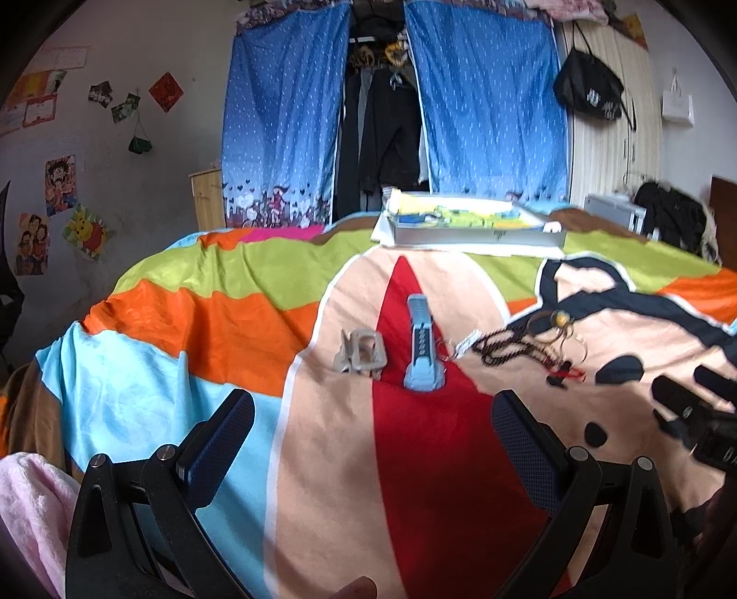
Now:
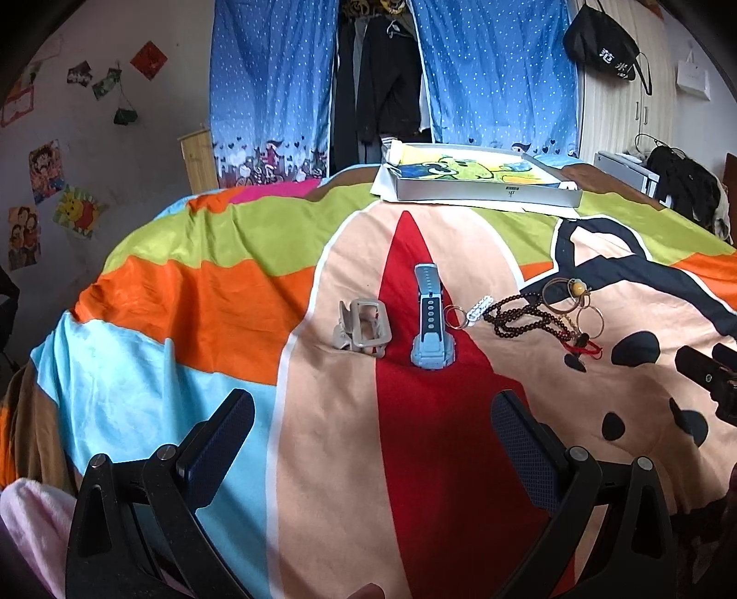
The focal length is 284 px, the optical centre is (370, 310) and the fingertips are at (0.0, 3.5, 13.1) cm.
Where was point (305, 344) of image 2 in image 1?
[309, 365]
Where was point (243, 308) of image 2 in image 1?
[252, 334]
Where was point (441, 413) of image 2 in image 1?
[432, 426]
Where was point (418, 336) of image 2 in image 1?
[411, 364]
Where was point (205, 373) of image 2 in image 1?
[215, 384]
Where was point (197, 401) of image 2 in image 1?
[207, 408]
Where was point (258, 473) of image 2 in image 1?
[261, 471]
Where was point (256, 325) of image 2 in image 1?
[264, 347]
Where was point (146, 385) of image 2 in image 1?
[158, 390]
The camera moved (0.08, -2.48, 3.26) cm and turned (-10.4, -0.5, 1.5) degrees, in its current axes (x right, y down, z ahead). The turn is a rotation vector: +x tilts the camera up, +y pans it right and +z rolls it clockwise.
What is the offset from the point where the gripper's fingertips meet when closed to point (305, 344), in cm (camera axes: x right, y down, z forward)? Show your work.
In image 1: (309, 365)
Lens distortion: small
Corrected for the turn = (309, 365) rotated by (10.4, 0.5, -1.5) degrees = (313, 314)
Disparity in y = 314 − 344 = -30 px
Pixels from centre = 314 − 310 = 4 px
Depth = (focal length × move down − pixels from centre × move ahead) / disparity = (284 × (-2.48) − 4 × 3.26) / (-30) = (-704.32 − 13.04) / (-30) = -717.36 / (-30) = 23.9 cm
Right of the camera ≈ -5.6 cm
Down from the camera ≈ 3.0 cm
From the fingertips = (right, down, depth) − fingertips = (-5.6, 3.0, 23.9) − (0.0, 3.5, 13.1) = (-5.6, -0.5, 10.8) cm
Between the fingers? no
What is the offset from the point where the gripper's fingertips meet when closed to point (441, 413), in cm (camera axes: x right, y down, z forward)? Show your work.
In image 1: (432, 426)
Lens distortion: small
Corrected for the turn = (432, 426) rotated by (10.4, 0.5, -1.5) degrees = (433, 368)
Disparity in y = 368 − 413 = -45 px
Pixels from centre = 368 − 310 = 58 px
Depth = (focal length × move down − pixels from centre × move ahead) / disparity = (284 × (-2.48) − 58 × 3.26) / (-45) = (-704.32 − 189.08) / (-45) = -893.4 / (-45) = 19.9 cm
Right of the camera ≈ 5.3 cm
Down from the camera ≈ 7.7 cm
From the fingertips = (right, down, depth) − fingertips = (5.3, 7.7, 19.9) − (0.0, 3.5, 13.1) = (5.3, 4.2, 6.8) cm
Between the fingers? no
